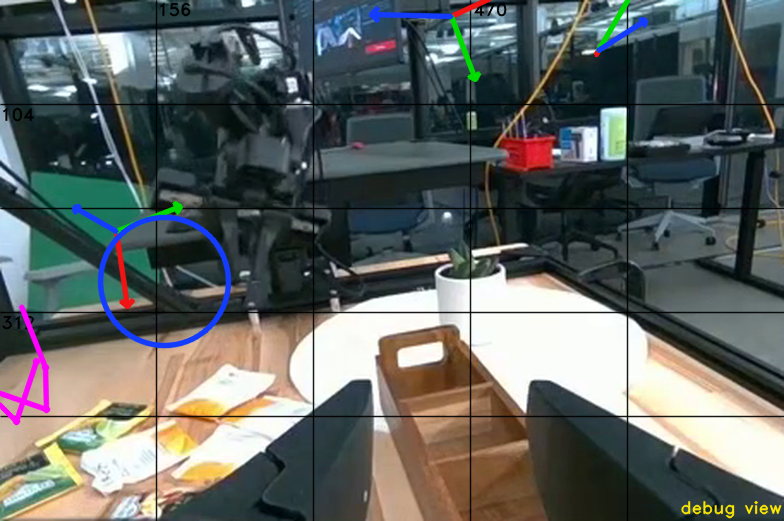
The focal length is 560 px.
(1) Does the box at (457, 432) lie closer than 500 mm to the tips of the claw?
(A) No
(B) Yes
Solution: B
